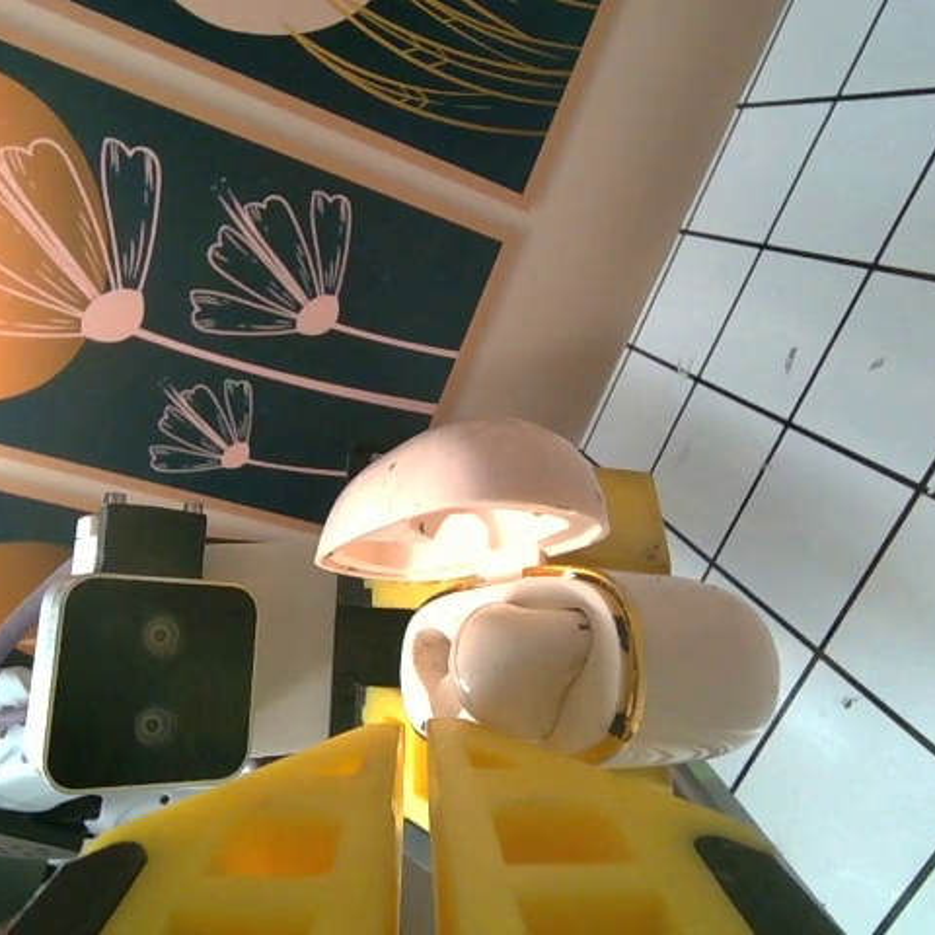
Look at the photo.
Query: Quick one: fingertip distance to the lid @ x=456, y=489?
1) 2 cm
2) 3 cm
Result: 2) 3 cm
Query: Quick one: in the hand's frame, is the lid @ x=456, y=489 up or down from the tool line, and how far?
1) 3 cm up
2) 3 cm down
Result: 1) 3 cm up
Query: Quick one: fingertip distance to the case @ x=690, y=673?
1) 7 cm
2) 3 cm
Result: 2) 3 cm
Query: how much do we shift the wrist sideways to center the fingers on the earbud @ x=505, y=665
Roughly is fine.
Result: 1 cm right
